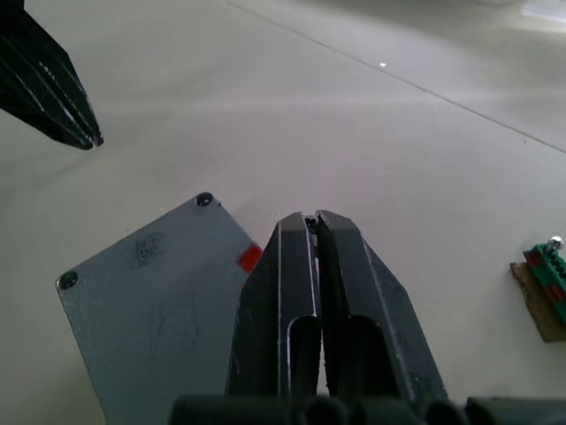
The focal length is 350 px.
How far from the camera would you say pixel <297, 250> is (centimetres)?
7.4 centimetres

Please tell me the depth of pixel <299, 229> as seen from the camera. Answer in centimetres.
8.0 centimetres

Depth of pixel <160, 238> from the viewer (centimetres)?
13.9 centimetres

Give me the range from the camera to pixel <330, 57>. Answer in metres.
0.330 metres

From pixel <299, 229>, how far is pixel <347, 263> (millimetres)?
15 millimetres

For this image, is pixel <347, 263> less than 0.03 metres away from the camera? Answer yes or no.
No

